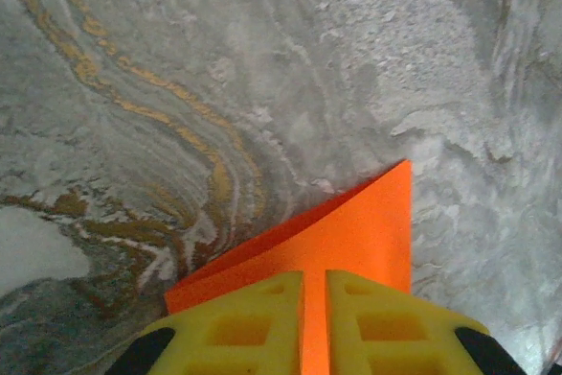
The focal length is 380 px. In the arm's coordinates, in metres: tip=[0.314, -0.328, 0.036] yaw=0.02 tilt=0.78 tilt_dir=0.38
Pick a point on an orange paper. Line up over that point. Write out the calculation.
Orange paper: pixel (357, 233)
Where the gripper would land: (274, 268)
Error right in the image ≈ 0.035 m
Error up in the image ≈ 0.000 m
Image right, in the arm's axes = (cos(yaw), sin(yaw)) = (cos(0.02), sin(0.02)) = (1.000, 0.020)
Image up, in the arm's axes = (-sin(yaw), cos(yaw)) = (-0.020, 1.000)
Move = error right × image right + error up × image up = 0.035 × (1.000, 0.020) + 0.000 × (-0.020, 1.000) = (0.035, 0.001) m
New position = tip + move = (0.314, -0.328) + (0.035, 0.001) = (0.349, -0.327) m
Length of the move = √(0.035² + 0.001²) = 0.035 m
Lined up already (within 0.02 m)? 0.035 ≥ 0.02, so no
